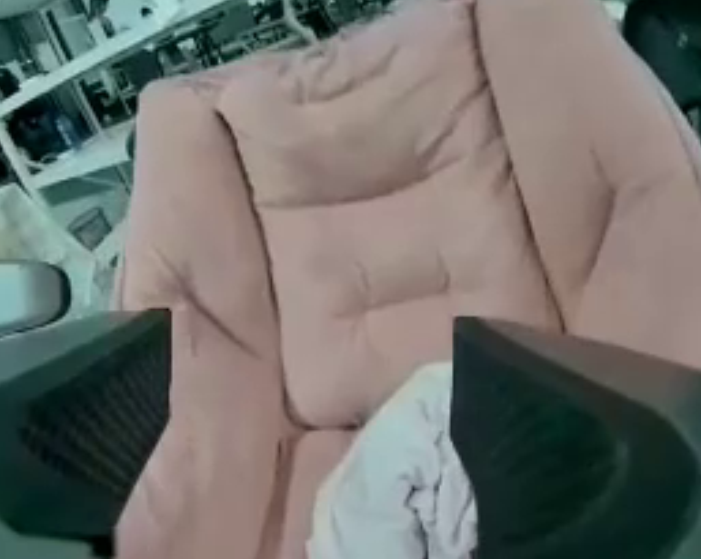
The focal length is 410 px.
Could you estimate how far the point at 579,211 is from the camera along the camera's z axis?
382mm

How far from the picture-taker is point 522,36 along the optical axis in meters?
0.372

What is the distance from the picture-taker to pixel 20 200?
995 millimetres

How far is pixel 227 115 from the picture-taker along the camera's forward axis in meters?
0.493

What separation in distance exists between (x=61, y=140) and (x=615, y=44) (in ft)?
6.909

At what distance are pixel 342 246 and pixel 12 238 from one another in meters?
1.046

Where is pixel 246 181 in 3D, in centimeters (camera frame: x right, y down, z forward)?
(-13.7, -12.5, 52.4)

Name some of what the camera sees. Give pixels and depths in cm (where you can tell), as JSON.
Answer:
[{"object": "chair", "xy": [377, 173], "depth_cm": 48.7}, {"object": "cloth", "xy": [394, 516]}]

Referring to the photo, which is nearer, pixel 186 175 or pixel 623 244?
pixel 623 244

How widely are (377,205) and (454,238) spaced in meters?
0.102

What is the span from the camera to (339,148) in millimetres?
476

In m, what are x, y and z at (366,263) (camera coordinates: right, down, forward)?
(0.020, -0.019, 0.514)

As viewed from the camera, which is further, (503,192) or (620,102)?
(503,192)

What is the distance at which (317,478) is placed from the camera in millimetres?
465

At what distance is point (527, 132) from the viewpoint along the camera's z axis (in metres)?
0.405

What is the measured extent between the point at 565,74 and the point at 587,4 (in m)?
0.079

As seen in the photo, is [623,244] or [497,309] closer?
[623,244]

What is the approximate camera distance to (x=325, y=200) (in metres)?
0.517
